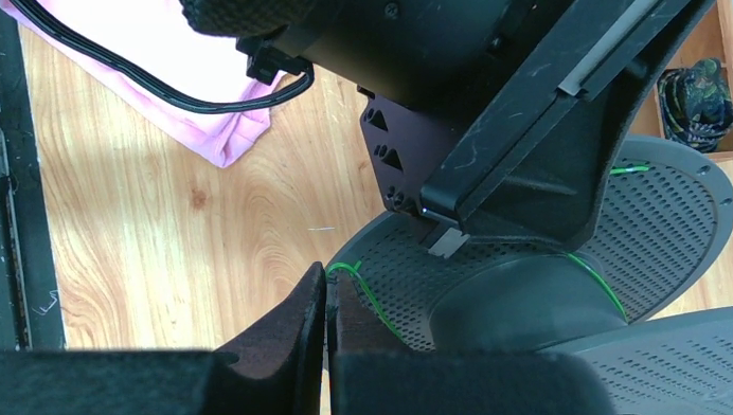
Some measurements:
How much further away from here is point [208, 89] than point [501, 284]? Roughly 18.3 cm
Okay, how far behind point [445, 271] does point [341, 126] sit? Roughly 23.0 cm
ok so point [157, 194] and point [482, 299], which one is further away from the camera in this shot Point [157, 194]
What distance separates point [266, 51] from the camera? Roughly 9.9 cm
Roughly how far is point [445, 271] from point [482, 299] in the actual scene? Roughly 1.8 cm
How far are point [157, 194] and point [501, 284] from each other? Roughly 29.4 cm
Estimate the true distance between point [341, 126] and point [208, 89]. Roughly 11.6 cm
